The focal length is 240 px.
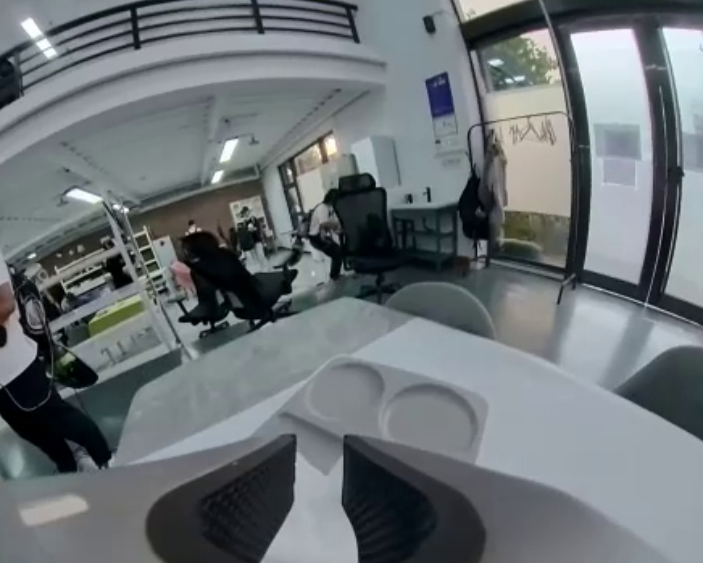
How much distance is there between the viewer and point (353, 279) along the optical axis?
10.141ft

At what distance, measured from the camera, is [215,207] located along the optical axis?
474.3cm

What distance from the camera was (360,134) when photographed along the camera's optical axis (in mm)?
3300

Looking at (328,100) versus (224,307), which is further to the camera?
(328,100)

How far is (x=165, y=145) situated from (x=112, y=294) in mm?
2478

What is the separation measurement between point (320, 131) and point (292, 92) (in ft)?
4.124

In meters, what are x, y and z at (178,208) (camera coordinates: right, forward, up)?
(-3.777, 4.559, 1.737)

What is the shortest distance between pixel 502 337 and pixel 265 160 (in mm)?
5267

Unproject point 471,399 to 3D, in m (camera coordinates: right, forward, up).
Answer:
(0.121, 0.211, -0.111)

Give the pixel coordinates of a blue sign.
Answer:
(440, 94)

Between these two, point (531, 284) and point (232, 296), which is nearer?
point (232, 296)

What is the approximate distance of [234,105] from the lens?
2.609m

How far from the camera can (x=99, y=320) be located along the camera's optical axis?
181.4cm

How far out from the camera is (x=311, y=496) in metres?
0.196

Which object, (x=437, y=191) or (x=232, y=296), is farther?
(x=437, y=191)

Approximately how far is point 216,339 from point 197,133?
120.54 inches

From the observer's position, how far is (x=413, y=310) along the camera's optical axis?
1.917 feet

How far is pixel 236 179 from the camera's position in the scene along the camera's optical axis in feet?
16.546
